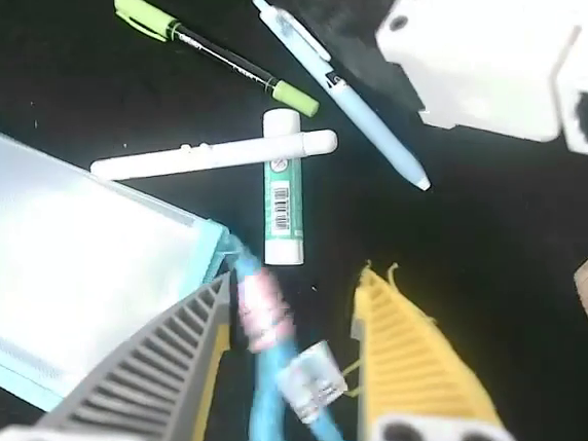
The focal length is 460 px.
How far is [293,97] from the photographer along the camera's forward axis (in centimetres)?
29.3

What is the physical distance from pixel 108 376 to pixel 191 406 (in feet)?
0.057

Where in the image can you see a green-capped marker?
(217,51)

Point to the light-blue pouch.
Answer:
(59, 258)

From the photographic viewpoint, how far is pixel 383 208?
27.7cm

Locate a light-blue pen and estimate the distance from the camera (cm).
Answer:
(340, 94), 29.2 cm

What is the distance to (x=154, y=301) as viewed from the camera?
0.285 metres

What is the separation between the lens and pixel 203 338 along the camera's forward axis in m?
0.105

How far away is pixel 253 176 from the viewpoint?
0.974ft

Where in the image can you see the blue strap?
[264, 320]

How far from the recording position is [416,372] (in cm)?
9.3

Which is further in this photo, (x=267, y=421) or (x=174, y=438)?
(x=267, y=421)

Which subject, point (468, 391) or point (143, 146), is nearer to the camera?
point (468, 391)

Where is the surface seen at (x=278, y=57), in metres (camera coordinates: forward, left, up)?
(0.315, 0.011, 0.110)

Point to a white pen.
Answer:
[213, 154]

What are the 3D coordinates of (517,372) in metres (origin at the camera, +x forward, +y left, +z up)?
(0.240, -0.115, -0.079)

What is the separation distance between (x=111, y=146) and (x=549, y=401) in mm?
307

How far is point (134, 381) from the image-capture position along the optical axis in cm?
9.0

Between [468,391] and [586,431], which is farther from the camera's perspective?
[586,431]

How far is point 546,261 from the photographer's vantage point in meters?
0.249

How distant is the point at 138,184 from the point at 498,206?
0.741 feet

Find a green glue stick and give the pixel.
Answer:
(282, 199)

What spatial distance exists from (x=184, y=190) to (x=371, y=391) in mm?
238
